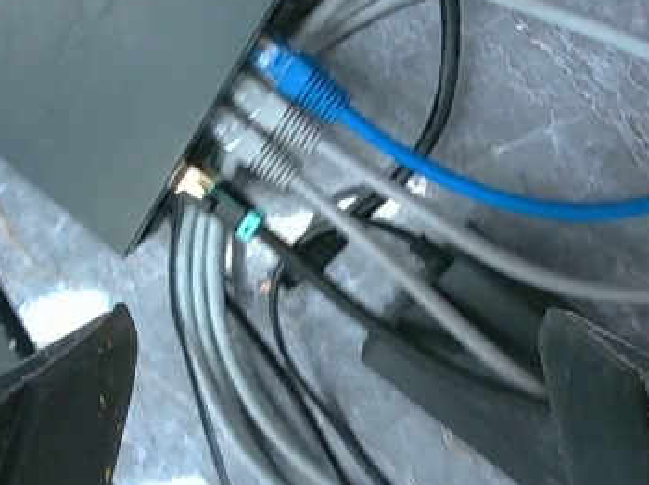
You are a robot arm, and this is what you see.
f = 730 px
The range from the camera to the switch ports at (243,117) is 24.8 cm.
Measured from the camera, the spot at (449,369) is 24.4 cm away.
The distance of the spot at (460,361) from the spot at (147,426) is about 16.3 cm.
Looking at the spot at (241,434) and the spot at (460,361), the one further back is the spot at (241,434).
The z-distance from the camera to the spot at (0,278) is 33.1 cm.
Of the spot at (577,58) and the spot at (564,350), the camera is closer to the spot at (564,350).
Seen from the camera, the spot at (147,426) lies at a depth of 34.1 cm.
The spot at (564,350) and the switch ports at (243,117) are 14.8 cm apart.
